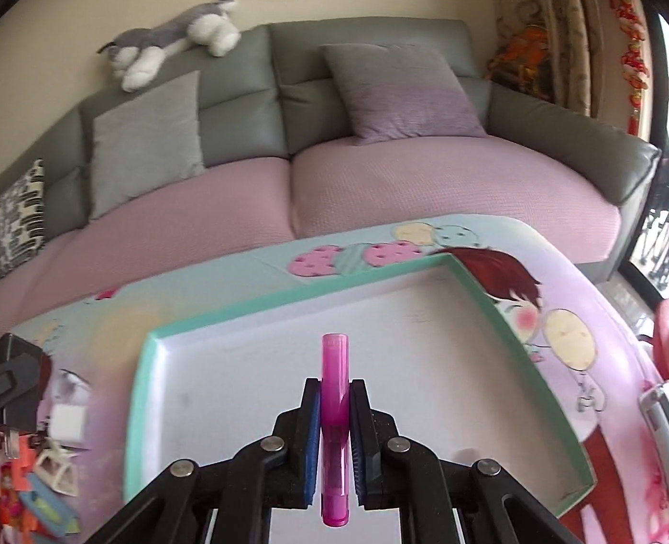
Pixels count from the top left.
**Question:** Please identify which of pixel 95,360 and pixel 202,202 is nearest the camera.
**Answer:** Pixel 95,360 is nearer.

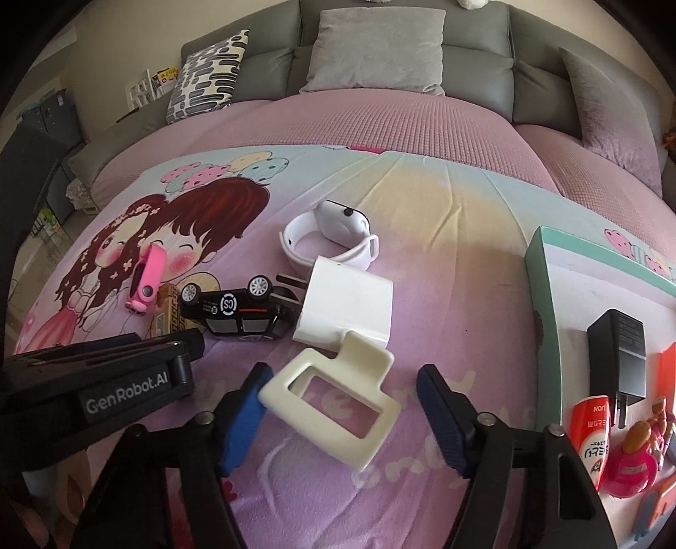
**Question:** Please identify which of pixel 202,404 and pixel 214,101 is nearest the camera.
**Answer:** Pixel 202,404 is nearer.

